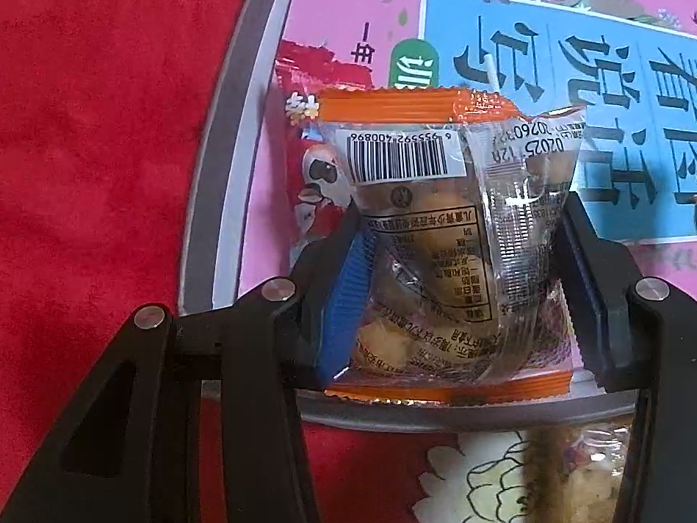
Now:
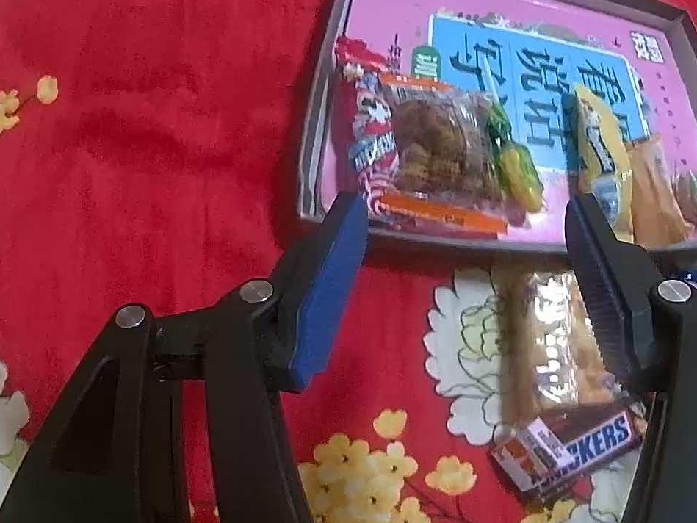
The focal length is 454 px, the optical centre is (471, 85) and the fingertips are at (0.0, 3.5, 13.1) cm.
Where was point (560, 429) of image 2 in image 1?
out of view
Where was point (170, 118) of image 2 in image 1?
[43, 193]
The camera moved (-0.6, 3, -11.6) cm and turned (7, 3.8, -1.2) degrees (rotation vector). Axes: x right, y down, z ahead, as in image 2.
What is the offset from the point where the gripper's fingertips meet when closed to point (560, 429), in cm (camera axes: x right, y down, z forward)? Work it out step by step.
Match in image 1: out of view, so can't triangulate
Estimated depth ≈ 16.8 cm
Right of the camera ≈ 4.3 cm
Down from the camera ≈ 16.4 cm
Offset = (right, down, depth) − fingertips = (4.3, 16.4, 16.8) − (0.0, 3.5, 13.1) = (4.3, 12.9, 3.7) cm
Between the fingers? no
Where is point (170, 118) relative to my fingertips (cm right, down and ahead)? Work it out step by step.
Match in image 1: (43, 193)
Lens distortion: too large to triangulate
Estimated depth ≈ 20.8 cm
Right of the camera ≈ -16.4 cm
Down from the camera ≈ 1.8 cm
Offset = (right, down, depth) − fingertips = (-16.4, 1.8, 20.8) − (0.0, 3.5, 13.1) = (-16.4, -1.7, 7.7) cm
Between the fingers? no
